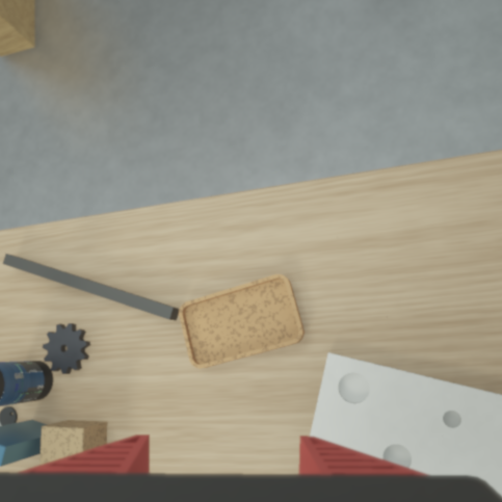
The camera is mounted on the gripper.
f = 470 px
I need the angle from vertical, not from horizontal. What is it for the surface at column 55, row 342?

89°.

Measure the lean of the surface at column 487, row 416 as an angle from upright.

90°.

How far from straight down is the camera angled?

18°.

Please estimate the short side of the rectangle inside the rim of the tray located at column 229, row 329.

5.8cm.

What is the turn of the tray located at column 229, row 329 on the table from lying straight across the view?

15°.

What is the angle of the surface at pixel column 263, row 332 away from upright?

90°.

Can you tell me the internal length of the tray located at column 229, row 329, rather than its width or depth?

10.5cm.

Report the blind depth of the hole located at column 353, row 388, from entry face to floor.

0.5cm.

